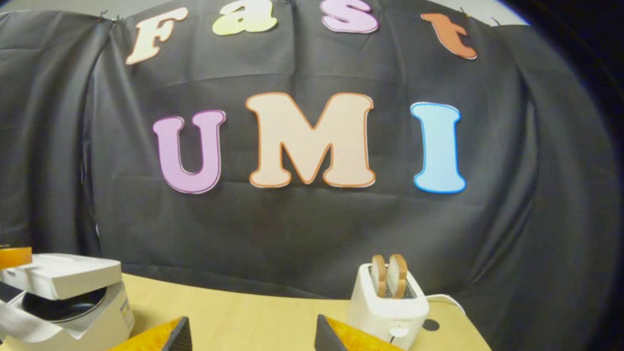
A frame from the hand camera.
(1) The spot at 377,292 is how far from the camera?
A: 43.0 cm B: 14.0 cm C: 24.6 cm
Solution: A
(2) Given the wooden table seen at 255,347 and the spot at 415,222, return the one closer to the camera.
A: the spot at 415,222 B: the wooden table seen at 255,347
Solution: B
(3) How far does the spot at 128,125 lie from the point of view of this shot?
A: 71.5 cm B: 100.7 cm
Solution: A
(4) Distance of the spot at 173,65 from the lens?
A: 228.2 cm B: 39.8 cm C: 71.2 cm D: 127.5 cm
Solution: C
